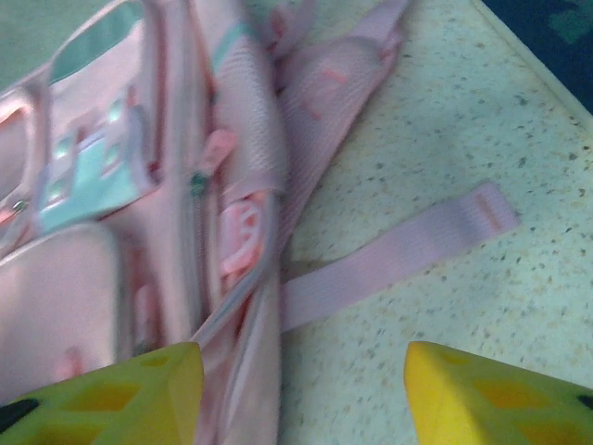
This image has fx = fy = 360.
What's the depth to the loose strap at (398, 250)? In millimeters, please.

198 millimeters.

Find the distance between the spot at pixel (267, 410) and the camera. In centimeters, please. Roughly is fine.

18 centimeters.

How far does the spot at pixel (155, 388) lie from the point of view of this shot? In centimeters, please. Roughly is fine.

7 centimeters.

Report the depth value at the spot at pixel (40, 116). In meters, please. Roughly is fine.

0.30 meters.

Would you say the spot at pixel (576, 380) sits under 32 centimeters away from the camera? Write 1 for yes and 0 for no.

1

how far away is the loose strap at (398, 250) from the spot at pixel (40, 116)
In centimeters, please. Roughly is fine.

31 centimeters.

